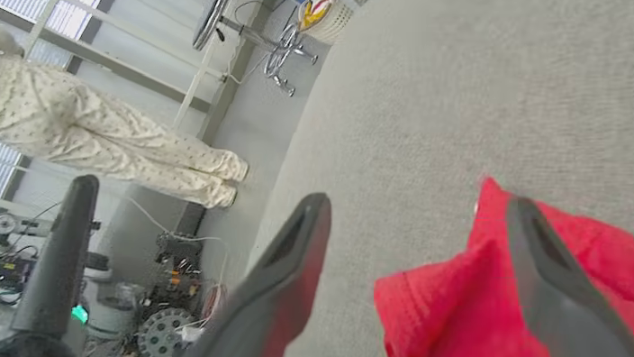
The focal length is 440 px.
Depth to the spot at (456, 193), please.
1. 273 mm
2. 166 mm
3. 101 mm
4. 61 mm
1. 273 mm
Depth to the spot at (527, 86), please.
1. 247 mm
2. 489 mm
1. 247 mm
Depth to the spot at (180, 21), please.
1. 12739 mm
2. 3914 mm
3. 22982 mm
4. 7061 mm
2. 3914 mm
Depth to the spot at (158, 15), please.
1. 3852 mm
2. 1839 mm
3. 878 mm
1. 3852 mm
Depth to the spot at (586, 255), please.
1. 869 mm
2. 172 mm
3. 295 mm
4. 506 mm
2. 172 mm
Depth to the spot at (169, 100), please.
1. 764 mm
2. 2304 mm
3. 4001 mm
4. 1327 mm
3. 4001 mm
